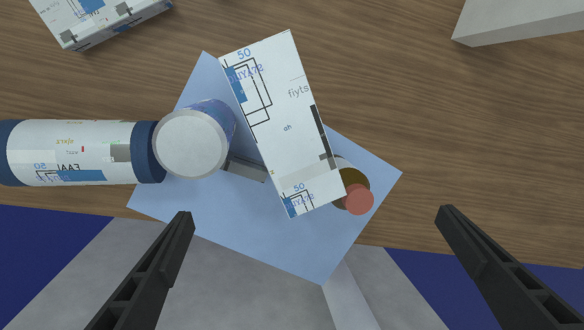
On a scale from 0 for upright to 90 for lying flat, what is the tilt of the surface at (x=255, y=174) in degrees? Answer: roughly 90°
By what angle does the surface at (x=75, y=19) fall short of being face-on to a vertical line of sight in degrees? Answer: roughly 0°
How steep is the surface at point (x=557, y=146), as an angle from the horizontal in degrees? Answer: roughly 0°
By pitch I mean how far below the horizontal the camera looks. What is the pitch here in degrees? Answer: roughly 71°
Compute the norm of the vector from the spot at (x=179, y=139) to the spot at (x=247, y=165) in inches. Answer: roughly 5 in
